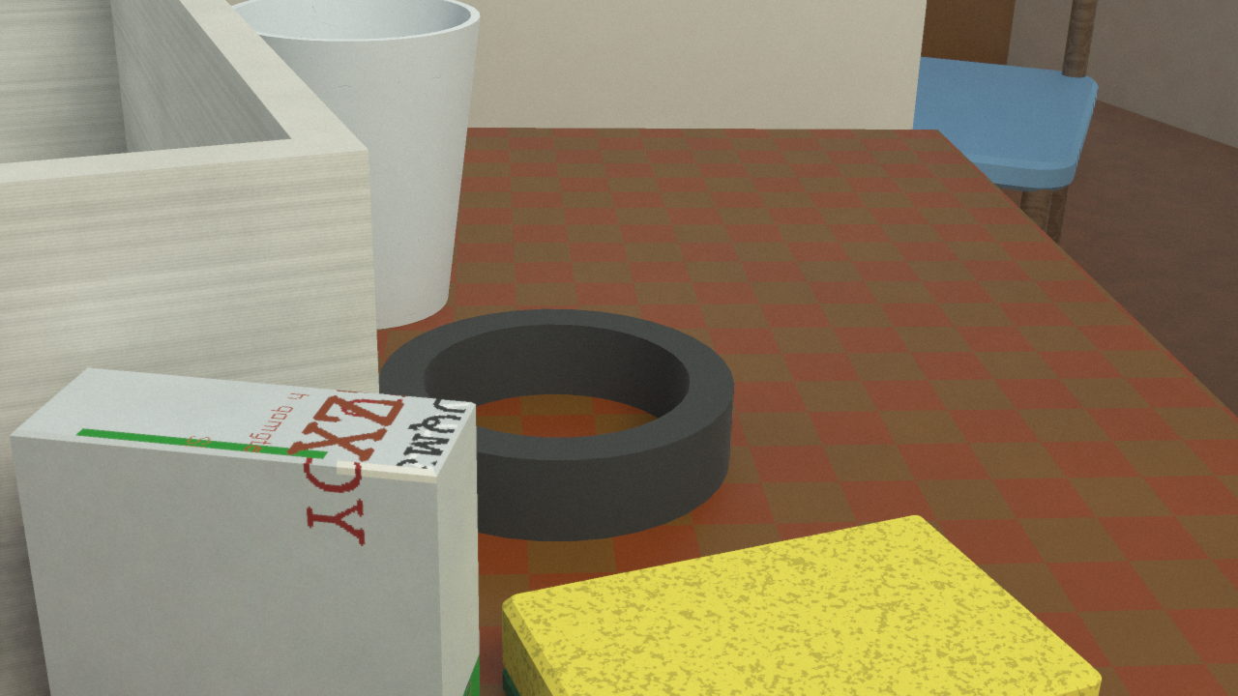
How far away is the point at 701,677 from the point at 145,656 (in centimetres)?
10.6

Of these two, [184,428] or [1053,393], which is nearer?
[184,428]

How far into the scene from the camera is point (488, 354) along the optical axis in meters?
0.45

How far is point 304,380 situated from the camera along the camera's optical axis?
0.30 meters

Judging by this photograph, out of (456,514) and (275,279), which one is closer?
(456,514)

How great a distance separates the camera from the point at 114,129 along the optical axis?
2.098 feet

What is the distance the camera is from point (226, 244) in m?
0.28

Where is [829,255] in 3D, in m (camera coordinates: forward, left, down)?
(0.586, -0.084, -0.037)

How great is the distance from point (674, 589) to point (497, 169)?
15.46 inches

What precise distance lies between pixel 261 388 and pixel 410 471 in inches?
1.67

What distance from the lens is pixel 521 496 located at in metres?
0.38

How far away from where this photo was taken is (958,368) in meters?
0.49

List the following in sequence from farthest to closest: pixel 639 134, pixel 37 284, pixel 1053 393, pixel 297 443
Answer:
pixel 639 134
pixel 1053 393
pixel 37 284
pixel 297 443

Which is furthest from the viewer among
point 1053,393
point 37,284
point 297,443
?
point 1053,393

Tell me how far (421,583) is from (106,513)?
2.21 inches

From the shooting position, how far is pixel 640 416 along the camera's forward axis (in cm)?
44.9

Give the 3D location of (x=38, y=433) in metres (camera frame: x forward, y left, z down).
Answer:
(0.249, 0.099, 0.015)

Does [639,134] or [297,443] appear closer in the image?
[297,443]

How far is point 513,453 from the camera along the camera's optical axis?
37.4 cm

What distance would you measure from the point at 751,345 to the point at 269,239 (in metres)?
0.25

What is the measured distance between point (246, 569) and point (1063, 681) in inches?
6.34

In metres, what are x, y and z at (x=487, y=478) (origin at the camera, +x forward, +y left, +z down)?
(0.376, 0.034, 0.034)

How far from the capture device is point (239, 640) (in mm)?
259
